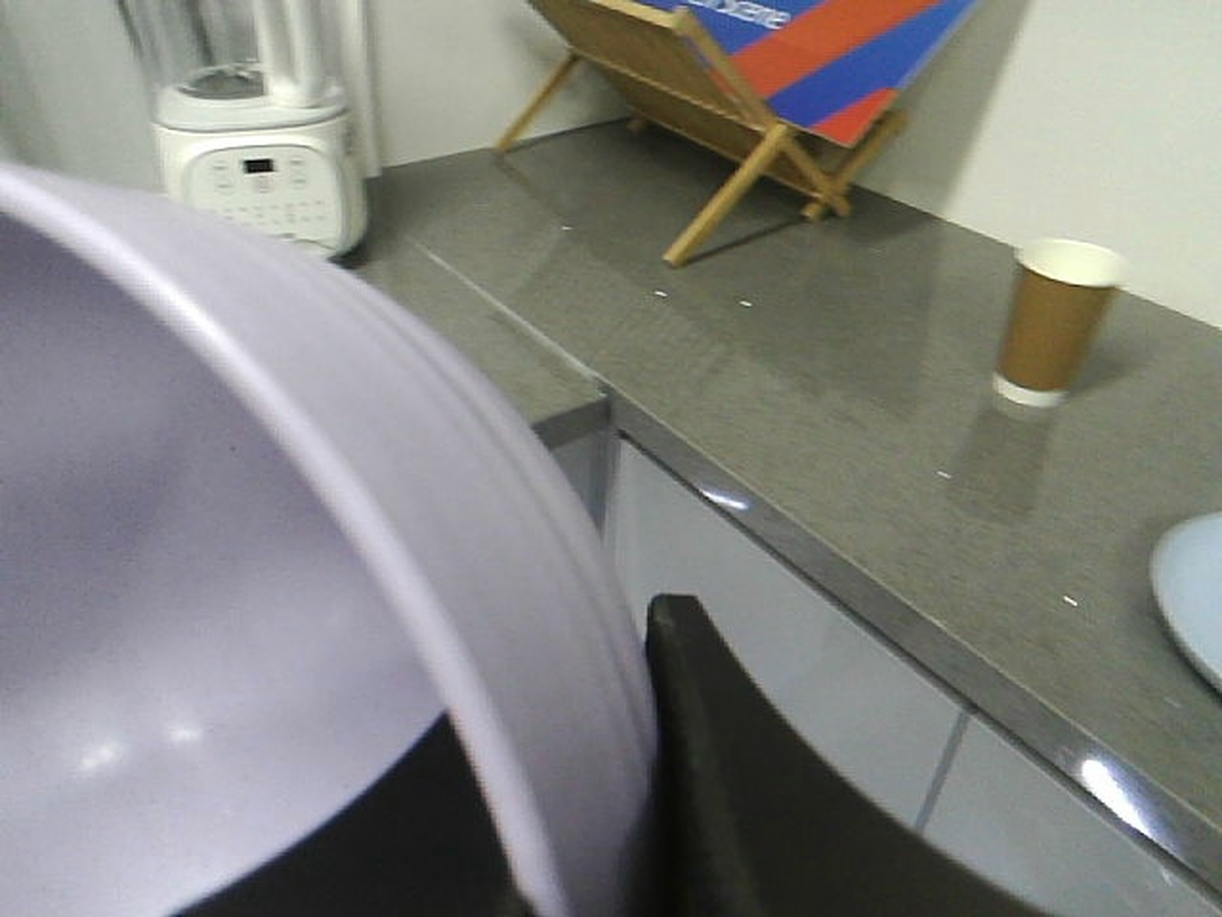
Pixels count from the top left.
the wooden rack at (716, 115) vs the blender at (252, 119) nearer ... blender
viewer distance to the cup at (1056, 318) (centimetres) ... 79.9
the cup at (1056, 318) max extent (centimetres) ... 14.9
